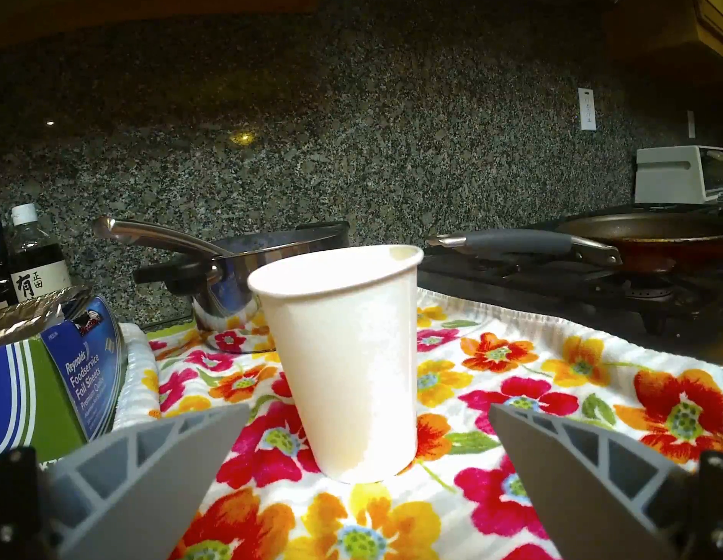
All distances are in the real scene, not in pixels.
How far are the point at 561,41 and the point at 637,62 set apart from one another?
33.5cm

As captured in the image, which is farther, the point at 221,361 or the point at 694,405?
the point at 221,361

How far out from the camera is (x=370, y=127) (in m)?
0.678

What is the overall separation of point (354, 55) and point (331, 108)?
0.355ft

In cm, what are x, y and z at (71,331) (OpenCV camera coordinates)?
(-20.3, 3.4, 23.8)

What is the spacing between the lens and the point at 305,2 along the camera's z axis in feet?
1.855

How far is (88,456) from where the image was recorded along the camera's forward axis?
0.218 feet

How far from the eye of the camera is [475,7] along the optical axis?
74.2 cm

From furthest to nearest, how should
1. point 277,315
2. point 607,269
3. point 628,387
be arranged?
point 607,269, point 628,387, point 277,315

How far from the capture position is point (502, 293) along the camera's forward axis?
412 millimetres

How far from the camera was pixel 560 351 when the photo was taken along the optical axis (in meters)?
0.272

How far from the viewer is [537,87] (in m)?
0.852

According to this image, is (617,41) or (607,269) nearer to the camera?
(607,269)

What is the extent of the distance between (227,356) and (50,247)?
27.1 cm

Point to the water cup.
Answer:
(350, 368)

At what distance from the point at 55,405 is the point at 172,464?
19.9cm

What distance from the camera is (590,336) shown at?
25.0 cm

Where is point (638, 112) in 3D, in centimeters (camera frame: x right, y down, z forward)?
(88.8, -54.9, 107.5)
